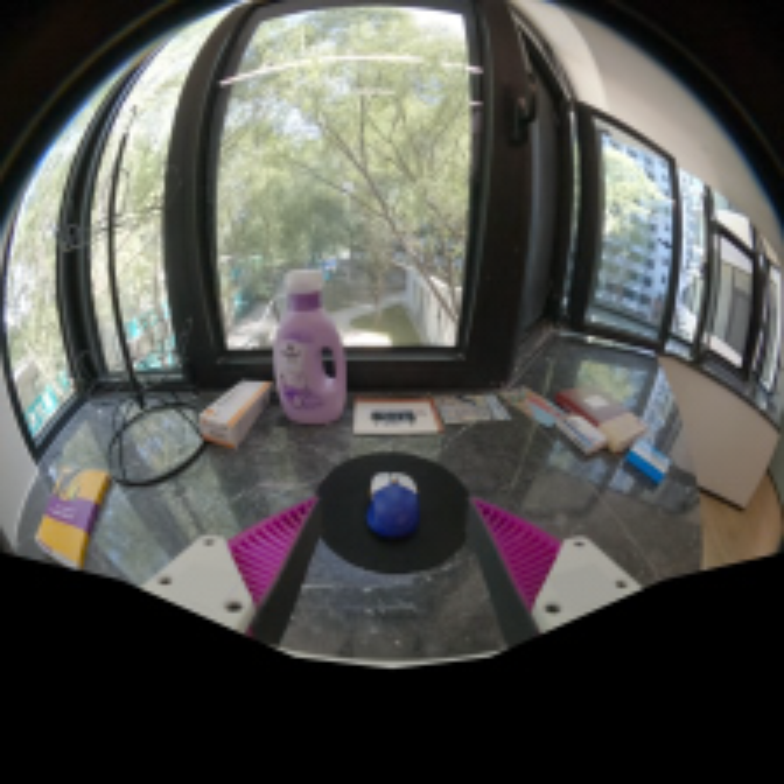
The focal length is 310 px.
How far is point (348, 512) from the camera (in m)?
0.38
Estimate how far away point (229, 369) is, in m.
0.60
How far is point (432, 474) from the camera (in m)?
0.46
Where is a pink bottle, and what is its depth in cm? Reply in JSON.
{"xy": [309, 397], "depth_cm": 52.2}
